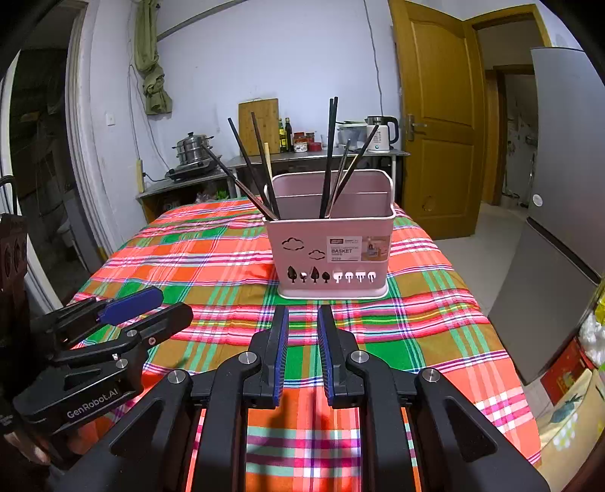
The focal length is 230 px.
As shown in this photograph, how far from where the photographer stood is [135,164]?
3.993ft

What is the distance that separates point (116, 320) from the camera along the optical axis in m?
0.132

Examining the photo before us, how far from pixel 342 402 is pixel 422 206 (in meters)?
1.770

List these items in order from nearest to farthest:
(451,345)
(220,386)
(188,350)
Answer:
(220,386), (451,345), (188,350)

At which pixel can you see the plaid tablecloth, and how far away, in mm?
(434,321), 231 mm

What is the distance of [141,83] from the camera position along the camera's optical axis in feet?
3.600

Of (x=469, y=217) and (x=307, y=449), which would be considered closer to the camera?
(x=307, y=449)

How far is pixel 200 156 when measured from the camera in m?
1.382

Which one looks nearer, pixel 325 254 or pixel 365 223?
pixel 365 223

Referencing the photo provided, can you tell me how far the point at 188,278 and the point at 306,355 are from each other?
250 millimetres

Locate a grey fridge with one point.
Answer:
[567,151]

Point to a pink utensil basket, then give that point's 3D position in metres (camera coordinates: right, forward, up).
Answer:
(332, 250), at (0.036, 0.257, 0.004)

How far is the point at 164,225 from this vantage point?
59.7 cm

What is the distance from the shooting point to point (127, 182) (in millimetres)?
1171

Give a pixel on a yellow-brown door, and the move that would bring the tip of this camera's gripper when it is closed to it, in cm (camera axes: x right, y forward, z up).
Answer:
(439, 114), offset (96.1, 105.7, 100.3)

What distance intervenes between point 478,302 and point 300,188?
137.2cm

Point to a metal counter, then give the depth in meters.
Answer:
[303,156], 1.354 meters

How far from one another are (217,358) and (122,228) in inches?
57.62

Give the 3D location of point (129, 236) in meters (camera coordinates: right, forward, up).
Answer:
(-1.153, 1.267, 0.121)

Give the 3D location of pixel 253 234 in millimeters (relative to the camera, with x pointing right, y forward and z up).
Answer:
(-94, 466, 41)

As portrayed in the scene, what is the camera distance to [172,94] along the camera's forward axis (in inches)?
52.83

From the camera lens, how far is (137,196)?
4.193 feet
